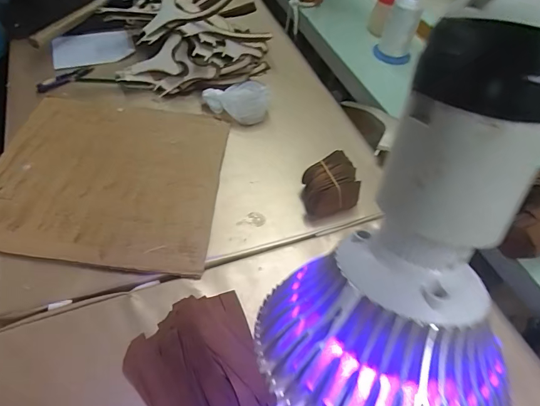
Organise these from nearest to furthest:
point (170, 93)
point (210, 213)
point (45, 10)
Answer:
point (210, 213), point (170, 93), point (45, 10)

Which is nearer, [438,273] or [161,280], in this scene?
[438,273]

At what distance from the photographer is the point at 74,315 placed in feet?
1.302

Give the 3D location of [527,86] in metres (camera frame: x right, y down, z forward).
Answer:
(0.060, -0.027, 0.091)

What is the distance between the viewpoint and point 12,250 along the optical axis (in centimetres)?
43.0

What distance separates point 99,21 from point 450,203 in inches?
28.13

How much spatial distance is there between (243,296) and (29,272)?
0.243 meters

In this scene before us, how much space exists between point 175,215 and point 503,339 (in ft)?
1.290

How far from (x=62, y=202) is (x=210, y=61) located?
31.1 centimetres

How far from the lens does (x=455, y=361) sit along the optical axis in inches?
4.28

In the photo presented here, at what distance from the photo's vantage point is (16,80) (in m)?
0.609

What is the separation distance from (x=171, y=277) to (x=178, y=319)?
65mm

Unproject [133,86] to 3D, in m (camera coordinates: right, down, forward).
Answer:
(-0.223, -0.191, 0.626)

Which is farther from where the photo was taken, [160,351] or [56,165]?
[56,165]

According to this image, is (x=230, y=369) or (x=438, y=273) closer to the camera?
(x=438, y=273)

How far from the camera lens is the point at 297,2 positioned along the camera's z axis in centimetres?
75.0

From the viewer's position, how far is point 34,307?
39.7cm

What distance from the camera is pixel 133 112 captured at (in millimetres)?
594

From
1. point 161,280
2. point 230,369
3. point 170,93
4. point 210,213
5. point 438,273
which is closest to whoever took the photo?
point 438,273

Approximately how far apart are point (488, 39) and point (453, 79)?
10 mm

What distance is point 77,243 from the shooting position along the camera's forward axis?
442 millimetres

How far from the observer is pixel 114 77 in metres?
0.626

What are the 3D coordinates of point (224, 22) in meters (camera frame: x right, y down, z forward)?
(-0.082, -0.323, 0.692)
